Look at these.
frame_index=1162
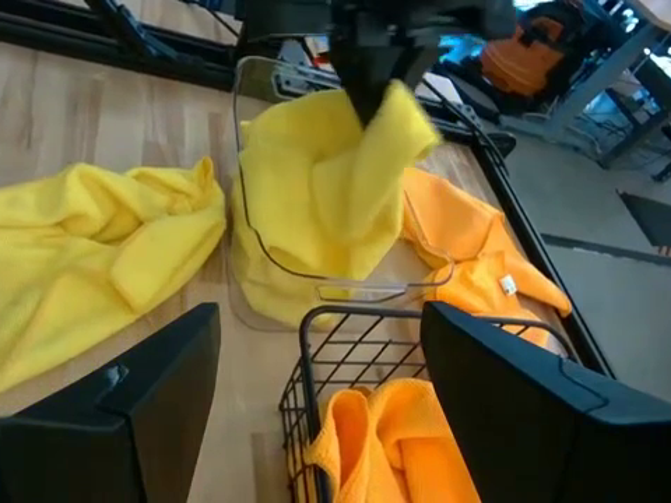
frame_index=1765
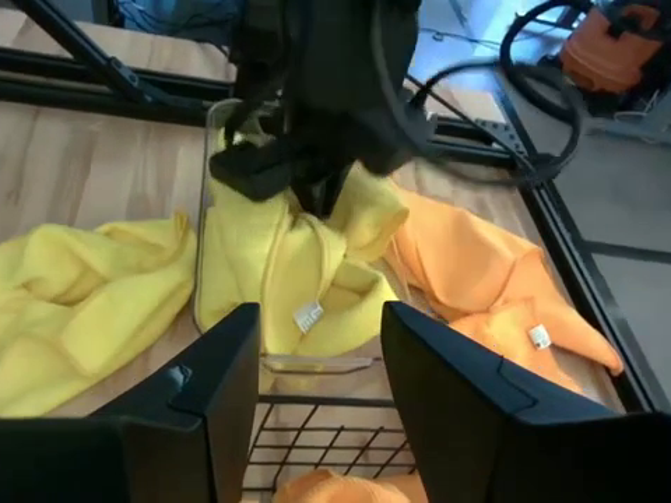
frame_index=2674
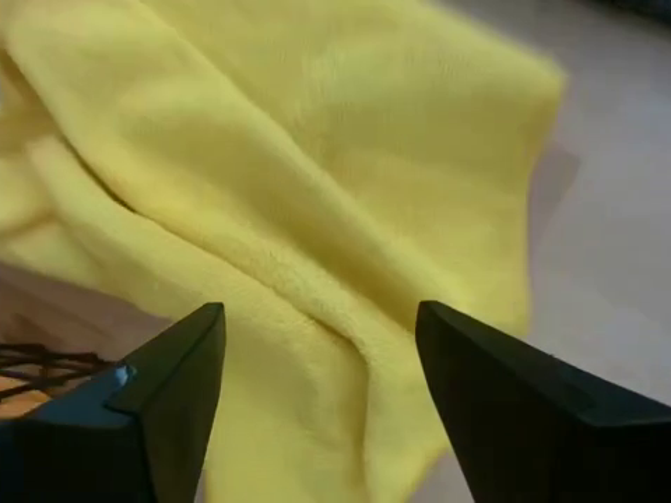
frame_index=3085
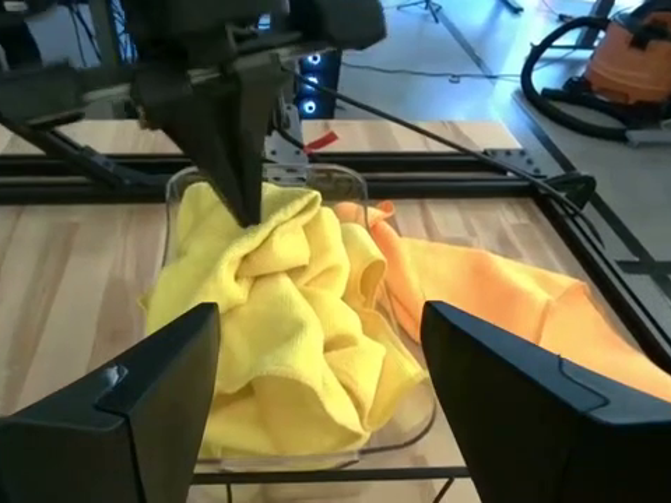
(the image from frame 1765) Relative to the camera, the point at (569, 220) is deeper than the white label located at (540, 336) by 5.0 feet.
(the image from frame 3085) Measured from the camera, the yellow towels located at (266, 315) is 0.9 feet away.
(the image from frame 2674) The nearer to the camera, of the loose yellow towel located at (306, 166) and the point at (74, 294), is the loose yellow towel located at (306, 166).
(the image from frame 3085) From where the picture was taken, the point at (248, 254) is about 0.9 feet away.
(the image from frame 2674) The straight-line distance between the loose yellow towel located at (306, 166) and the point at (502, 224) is 0.3 feet.
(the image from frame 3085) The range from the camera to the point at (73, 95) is 0.6 feet.
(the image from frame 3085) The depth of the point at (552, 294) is 1.5 feet.
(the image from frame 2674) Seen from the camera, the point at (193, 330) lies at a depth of 0.3 feet.
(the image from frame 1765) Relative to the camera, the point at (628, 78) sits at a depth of 8.6 feet.
